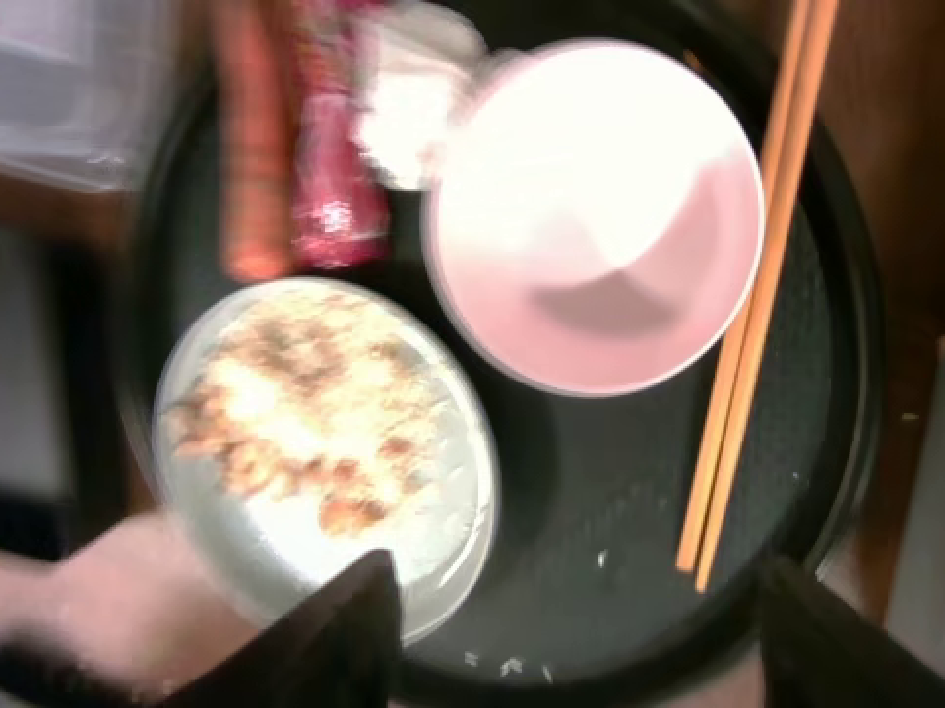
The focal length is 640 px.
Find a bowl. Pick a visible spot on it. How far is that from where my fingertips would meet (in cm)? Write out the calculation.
Where the fingertips would meet: at (565, 586), depth ≈ 9.5 cm
Bowl: at (593, 219), depth ≈ 27.0 cm
Forward = object depth - fingertip depth = 27.0 - 9.5 = 17.5 cm
Right of the fingertips ≈ 1.1 cm
Down from the fingertips ≈ -9.1 cm
Distance = √(forward² + right² + down²) = √(17.5² + 1.1² + (-9.1)²) = 19.8 cm
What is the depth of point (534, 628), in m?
0.31
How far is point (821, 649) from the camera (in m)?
0.07
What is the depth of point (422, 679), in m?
0.33
